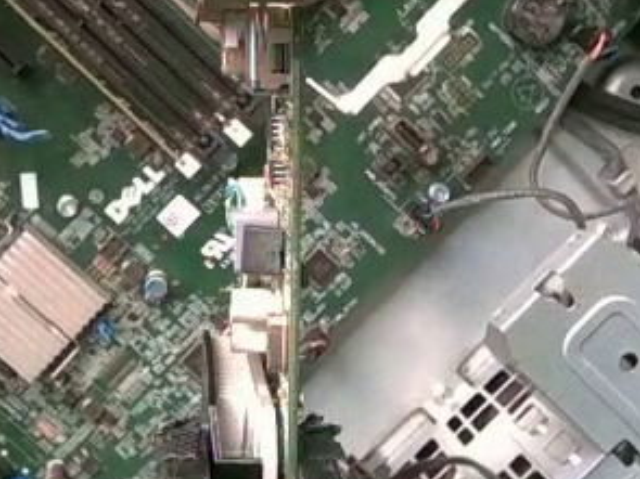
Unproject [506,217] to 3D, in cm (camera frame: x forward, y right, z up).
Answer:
(35.6, 7.4, 0.9)

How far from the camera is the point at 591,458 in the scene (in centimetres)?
28.0

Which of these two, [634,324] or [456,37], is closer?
[634,324]

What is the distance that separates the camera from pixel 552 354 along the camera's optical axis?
0.267m

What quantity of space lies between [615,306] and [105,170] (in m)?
0.179

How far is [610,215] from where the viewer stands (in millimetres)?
359

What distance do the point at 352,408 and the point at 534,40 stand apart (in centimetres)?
16.2

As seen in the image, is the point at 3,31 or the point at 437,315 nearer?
the point at 3,31

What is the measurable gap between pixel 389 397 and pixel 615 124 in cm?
14.3

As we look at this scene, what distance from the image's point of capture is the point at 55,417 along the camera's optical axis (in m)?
0.327

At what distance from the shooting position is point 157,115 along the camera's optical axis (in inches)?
12.27

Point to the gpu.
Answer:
[257,330]

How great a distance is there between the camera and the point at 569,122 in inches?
14.07

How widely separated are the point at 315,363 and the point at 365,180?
7.9 centimetres

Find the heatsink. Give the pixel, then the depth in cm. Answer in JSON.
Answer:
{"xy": [29, 304], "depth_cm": 30.9}

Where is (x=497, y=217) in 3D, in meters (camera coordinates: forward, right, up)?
(0.355, 0.070, 0.009)

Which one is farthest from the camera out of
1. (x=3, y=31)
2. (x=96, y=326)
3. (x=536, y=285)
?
(x=96, y=326)

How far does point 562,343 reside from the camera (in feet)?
0.876

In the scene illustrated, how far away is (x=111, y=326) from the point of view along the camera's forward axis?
0.323m
